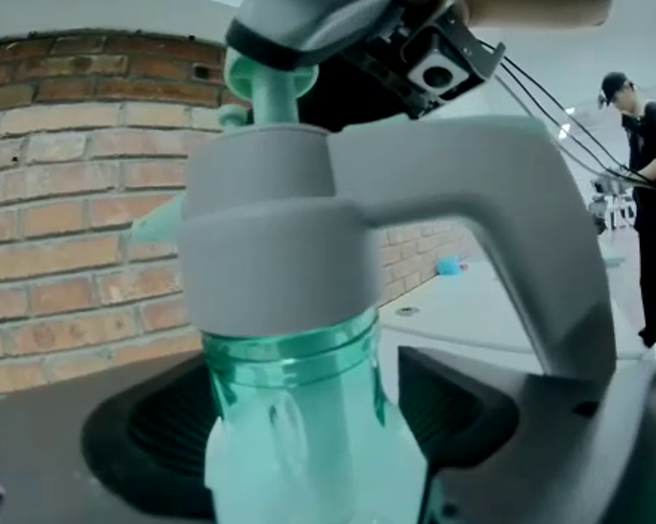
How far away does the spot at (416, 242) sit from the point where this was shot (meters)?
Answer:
0.841 m
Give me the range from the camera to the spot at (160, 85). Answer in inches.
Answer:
11.3 in
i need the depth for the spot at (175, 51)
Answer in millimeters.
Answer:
289 mm
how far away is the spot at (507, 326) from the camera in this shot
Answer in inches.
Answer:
16.7 in
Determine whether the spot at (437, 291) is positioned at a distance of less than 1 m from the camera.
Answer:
yep
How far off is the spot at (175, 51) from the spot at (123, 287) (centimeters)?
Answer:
47.4 cm
